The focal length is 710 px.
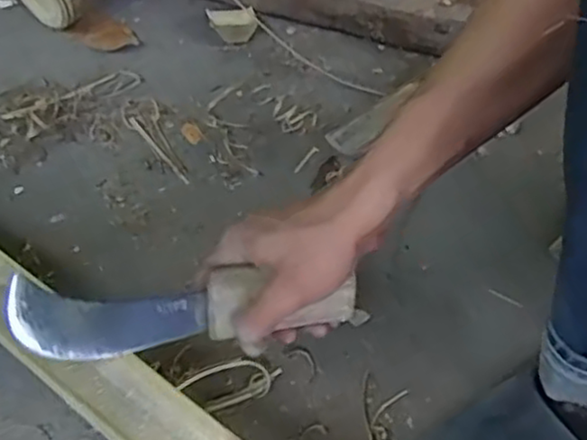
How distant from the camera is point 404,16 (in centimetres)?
73.8

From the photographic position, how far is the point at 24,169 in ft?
2.20

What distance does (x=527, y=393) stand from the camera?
48.3cm

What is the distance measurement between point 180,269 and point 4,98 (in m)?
0.27

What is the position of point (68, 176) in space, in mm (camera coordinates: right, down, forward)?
(-210, -41, 668)

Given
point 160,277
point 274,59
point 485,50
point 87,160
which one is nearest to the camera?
point 485,50

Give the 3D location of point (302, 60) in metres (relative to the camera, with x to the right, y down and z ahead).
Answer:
(0.010, -0.172, 0.766)

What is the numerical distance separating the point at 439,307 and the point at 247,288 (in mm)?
210

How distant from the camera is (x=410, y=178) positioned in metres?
0.44

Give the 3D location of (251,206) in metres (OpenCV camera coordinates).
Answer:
(-0.039, -0.013, 0.653)

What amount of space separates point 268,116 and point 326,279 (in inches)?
12.12

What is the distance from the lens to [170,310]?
470mm

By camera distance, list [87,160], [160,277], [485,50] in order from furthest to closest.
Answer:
[87,160], [160,277], [485,50]

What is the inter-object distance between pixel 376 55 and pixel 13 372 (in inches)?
19.00

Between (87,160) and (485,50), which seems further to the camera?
(87,160)

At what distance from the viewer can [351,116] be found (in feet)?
2.32

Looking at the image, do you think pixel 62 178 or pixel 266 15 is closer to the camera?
pixel 62 178

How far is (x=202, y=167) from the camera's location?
2.210 ft

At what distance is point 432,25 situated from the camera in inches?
29.06

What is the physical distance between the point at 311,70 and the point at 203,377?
0.36 meters

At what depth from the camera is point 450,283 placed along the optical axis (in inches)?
24.43

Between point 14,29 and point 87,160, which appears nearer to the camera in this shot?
point 87,160

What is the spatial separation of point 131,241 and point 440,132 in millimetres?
309
